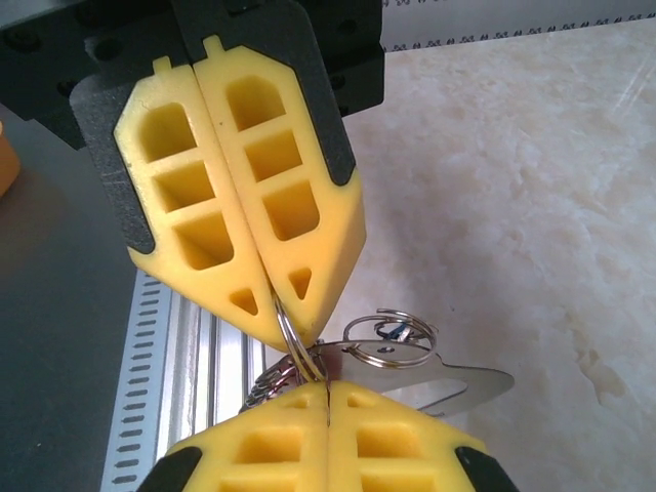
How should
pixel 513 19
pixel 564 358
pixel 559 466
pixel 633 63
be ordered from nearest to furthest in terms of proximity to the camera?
pixel 559 466 < pixel 564 358 < pixel 633 63 < pixel 513 19

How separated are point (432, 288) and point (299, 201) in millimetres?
320

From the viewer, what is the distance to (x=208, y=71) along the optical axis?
80 mm

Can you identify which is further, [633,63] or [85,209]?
[633,63]

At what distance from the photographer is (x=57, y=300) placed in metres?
0.40

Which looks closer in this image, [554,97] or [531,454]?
[531,454]

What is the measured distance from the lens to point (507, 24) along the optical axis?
0.67 metres

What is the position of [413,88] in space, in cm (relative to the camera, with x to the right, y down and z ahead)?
(12.0, -22.7, 56.3)

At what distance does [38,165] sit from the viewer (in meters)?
0.52

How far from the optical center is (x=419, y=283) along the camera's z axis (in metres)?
0.39

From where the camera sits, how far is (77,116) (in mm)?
81

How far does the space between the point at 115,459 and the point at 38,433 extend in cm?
7.4

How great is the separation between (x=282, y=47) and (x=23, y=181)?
0.56 metres

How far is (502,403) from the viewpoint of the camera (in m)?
0.32

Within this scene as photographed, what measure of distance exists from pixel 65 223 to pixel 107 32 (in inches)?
17.71

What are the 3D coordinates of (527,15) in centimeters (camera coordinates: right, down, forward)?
(33.4, -39.3, 66.8)

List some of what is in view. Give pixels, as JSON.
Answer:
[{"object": "flat silvery key", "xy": [466, 384]}, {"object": "thin round wire keyring", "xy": [290, 329]}]

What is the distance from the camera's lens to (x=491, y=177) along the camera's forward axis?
0.46 m
